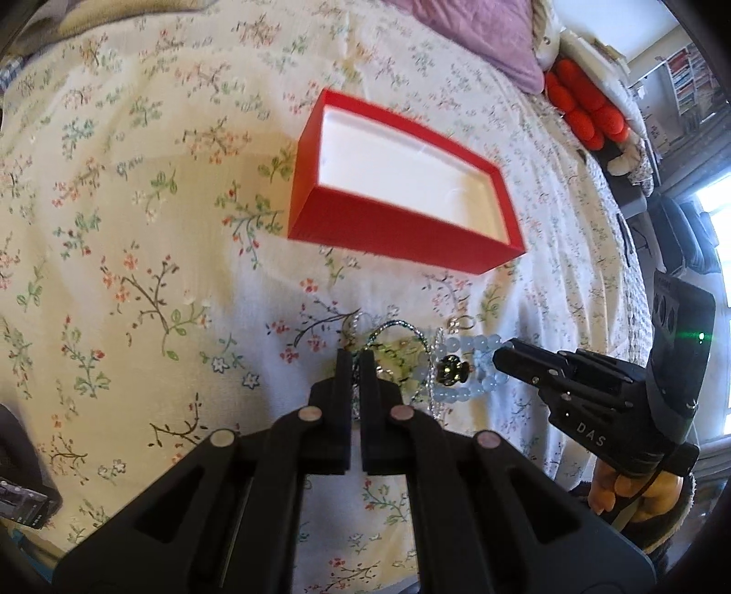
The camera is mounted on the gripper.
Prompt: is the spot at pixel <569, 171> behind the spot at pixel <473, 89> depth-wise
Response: Yes

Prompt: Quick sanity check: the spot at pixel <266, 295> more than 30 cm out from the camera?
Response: No

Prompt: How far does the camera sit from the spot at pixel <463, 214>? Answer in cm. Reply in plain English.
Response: I'd estimate 20.7 cm.

